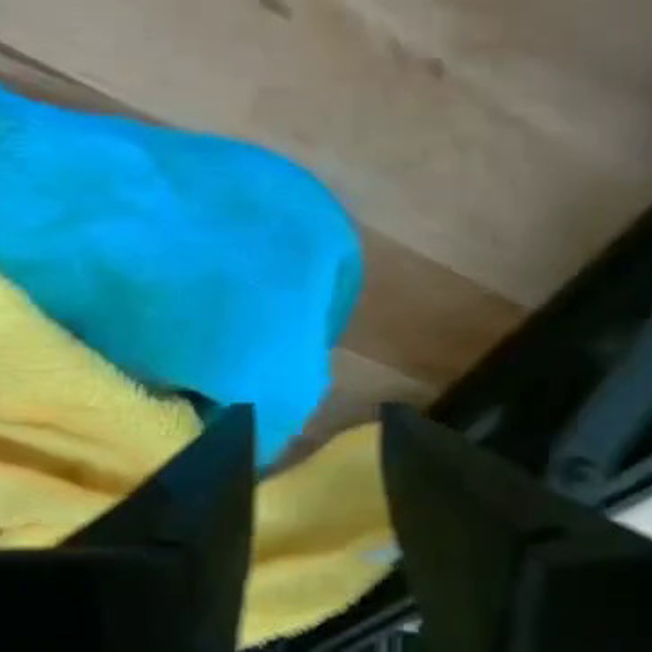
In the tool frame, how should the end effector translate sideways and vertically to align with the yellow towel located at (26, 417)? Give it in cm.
8.3 cm left / 3.0 cm down
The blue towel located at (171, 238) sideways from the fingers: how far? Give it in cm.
3.8 cm left
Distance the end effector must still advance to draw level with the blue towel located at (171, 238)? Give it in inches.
around 2.6 in
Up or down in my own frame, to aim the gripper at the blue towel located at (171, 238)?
up
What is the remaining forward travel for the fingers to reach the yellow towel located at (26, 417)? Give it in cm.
around 5.7 cm
